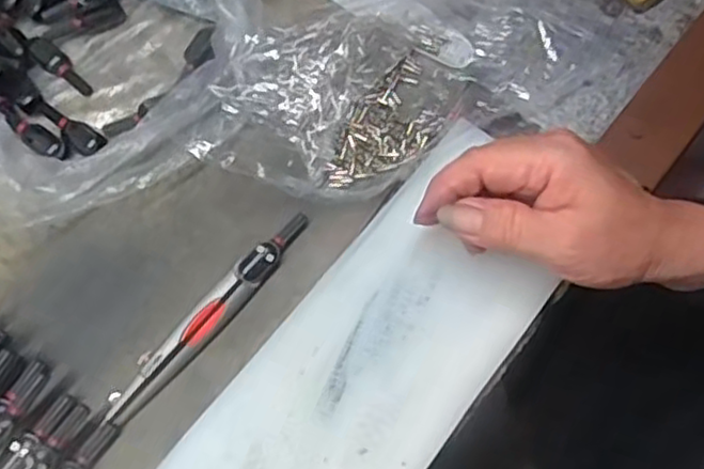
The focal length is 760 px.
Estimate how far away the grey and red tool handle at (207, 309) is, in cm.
36.0
